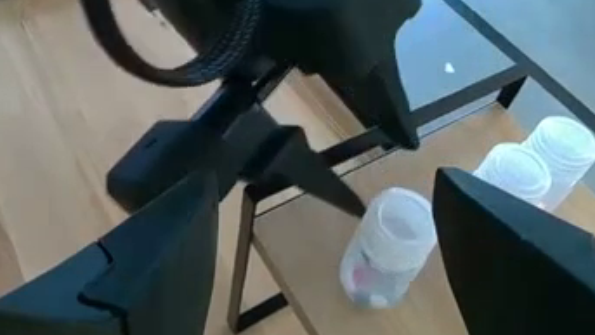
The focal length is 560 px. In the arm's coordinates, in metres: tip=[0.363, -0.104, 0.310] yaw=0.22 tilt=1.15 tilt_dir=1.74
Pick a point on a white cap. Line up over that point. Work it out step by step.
White cap: pixel (396, 226)
Where the gripper would land: below the image
Offset right in the image ~ 0.052 m
Offset up in the image ~ 0.066 m
Image right, in the arm's axes = (cos(yaw), sin(yaw)) = (cos(0.22), sin(0.22)) = (0.976, 0.218)
Image up, in the arm's axes = (-sin(yaw), cos(yaw)) = (-0.218, 0.976)
Move = offset right * image right + offset up * image up = 0.052 * (0.976, 0.218) + 0.066 * (-0.218, 0.976) = (0.036, 0.076) m
Goal = tip + move = (0.363, -0.104) + (0.036, 0.076) = (0.399, -0.028) m
Distance to move = sqrt(0.036**2 + 0.076**2) = 0.084 m
Lined up before the move (within 0.02 m)? 0.084 >= 0.02, so no
